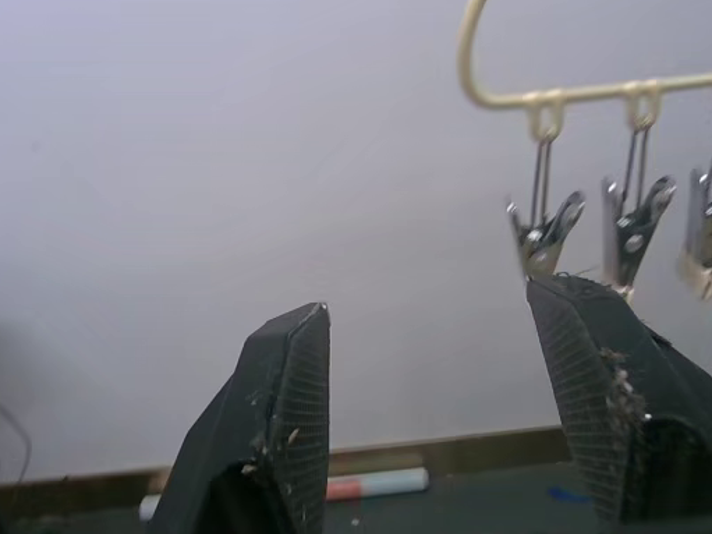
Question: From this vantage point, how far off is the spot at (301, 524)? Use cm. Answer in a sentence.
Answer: Along the camera's viewing axis, the spot at (301, 524) is 7.2 cm out.

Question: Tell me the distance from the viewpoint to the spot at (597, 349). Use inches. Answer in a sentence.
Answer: Measured from the camera, the spot at (597, 349) is 2.7 in away.

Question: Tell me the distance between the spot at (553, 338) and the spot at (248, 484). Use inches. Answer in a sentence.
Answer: The 3D distance between the spot at (553, 338) and the spot at (248, 484) comes to 2.1 in.

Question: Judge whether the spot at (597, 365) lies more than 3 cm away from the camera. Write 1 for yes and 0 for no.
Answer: 1

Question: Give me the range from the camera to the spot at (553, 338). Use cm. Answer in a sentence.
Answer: The camera sees the spot at (553, 338) at a depth of 8.9 cm.

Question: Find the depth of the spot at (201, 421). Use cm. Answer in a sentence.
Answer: In camera coordinates, the spot at (201, 421) has a depth of 7.4 cm.

